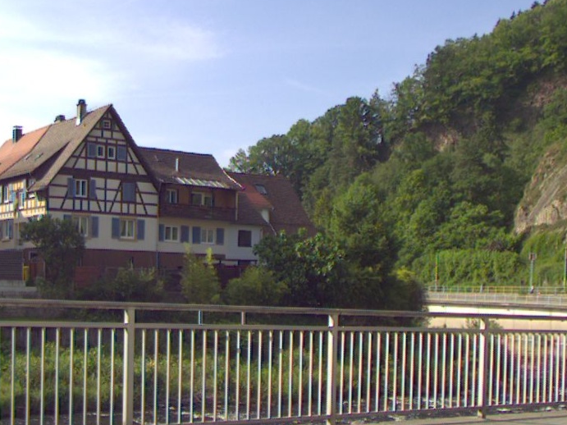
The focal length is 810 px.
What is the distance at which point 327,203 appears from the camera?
67466mm

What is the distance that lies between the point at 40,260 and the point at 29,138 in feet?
45.7

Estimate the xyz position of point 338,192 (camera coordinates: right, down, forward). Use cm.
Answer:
(420, -150, 6751)

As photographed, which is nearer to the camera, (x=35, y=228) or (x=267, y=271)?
(x=35, y=228)

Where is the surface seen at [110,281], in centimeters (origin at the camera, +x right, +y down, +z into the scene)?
(-1102, 412, 5032)

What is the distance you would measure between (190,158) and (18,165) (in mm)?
14128

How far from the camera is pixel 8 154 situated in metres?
62.3

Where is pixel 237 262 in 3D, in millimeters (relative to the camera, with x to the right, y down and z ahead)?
(-3411, 3511, 59144)

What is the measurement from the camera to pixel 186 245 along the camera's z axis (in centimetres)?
5293

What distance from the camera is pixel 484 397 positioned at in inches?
395

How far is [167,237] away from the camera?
2385 inches

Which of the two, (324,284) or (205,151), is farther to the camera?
(205,151)

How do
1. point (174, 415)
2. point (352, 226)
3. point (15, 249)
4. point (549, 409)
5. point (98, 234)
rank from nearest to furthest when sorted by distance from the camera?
point (174, 415) < point (549, 409) < point (15, 249) < point (98, 234) < point (352, 226)

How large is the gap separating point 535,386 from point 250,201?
57.2 metres

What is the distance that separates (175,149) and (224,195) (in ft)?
17.1

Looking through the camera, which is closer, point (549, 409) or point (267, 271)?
point (549, 409)

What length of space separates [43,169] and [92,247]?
244 inches

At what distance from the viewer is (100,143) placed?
5673 centimetres

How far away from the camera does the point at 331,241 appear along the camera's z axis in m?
61.8

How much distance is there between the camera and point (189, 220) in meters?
62.0

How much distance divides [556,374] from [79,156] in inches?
1895

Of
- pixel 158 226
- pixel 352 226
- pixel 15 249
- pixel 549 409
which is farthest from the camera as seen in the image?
pixel 352 226

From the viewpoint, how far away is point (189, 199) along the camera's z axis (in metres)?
60.6
